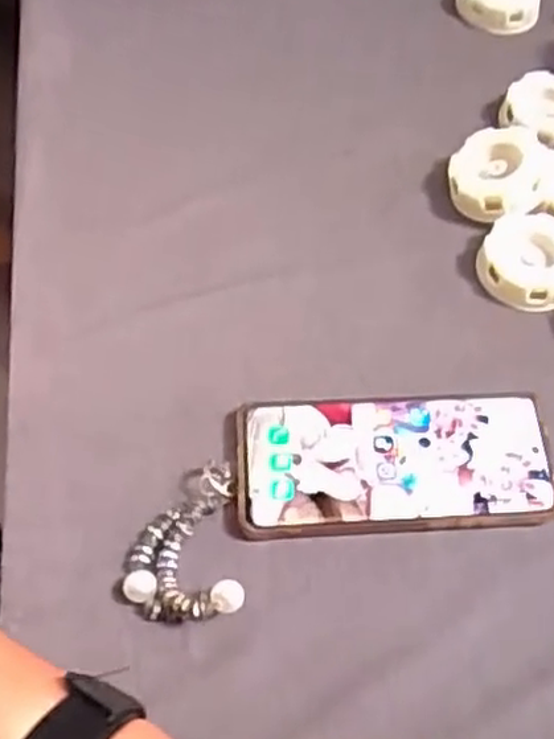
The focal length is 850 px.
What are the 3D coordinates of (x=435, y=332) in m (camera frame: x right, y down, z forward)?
(0.094, -0.021, 0.498)

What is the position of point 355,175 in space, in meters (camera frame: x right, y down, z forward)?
(0.053, -0.126, 0.573)

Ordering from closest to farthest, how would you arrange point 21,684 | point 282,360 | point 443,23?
1. point 21,684
2. point 282,360
3. point 443,23

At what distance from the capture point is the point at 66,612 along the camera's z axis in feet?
1.331

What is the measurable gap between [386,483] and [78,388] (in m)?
0.175

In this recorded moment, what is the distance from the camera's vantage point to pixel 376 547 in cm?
42.6

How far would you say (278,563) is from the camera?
418 millimetres

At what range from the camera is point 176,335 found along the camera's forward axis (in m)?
0.492

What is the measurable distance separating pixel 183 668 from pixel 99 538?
0.079 m

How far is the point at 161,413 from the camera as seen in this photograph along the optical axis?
467 millimetres

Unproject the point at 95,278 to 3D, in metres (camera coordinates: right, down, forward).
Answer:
(-0.103, -0.051, 0.524)

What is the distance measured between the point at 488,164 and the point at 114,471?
0.984 feet

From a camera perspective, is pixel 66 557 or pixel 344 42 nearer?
pixel 66 557

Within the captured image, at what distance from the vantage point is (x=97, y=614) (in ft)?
1.328

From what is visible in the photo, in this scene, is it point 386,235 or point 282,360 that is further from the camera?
point 386,235

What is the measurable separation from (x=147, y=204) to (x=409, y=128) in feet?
0.612

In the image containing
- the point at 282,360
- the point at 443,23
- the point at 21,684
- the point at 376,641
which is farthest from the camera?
the point at 443,23

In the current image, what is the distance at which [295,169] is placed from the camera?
0.583 m

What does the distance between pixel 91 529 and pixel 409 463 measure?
163 millimetres

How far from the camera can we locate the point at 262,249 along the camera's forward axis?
1.783 ft

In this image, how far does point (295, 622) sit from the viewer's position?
0.402m

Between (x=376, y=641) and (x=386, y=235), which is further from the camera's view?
(x=386, y=235)

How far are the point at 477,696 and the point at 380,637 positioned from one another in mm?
54
